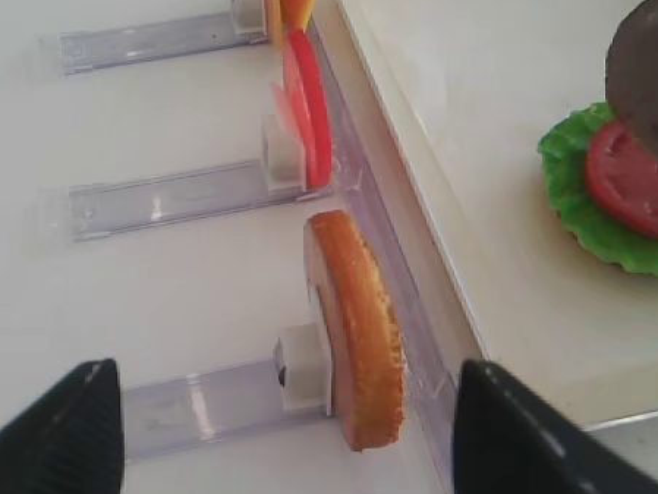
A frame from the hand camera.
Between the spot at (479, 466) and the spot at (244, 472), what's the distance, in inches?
9.2 in

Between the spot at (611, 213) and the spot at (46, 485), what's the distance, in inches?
13.1 in

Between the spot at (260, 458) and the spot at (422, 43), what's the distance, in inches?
11.4 in

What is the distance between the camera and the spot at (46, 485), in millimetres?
85 mm

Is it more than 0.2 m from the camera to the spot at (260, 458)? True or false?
true

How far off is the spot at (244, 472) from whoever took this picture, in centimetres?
32.0 cm

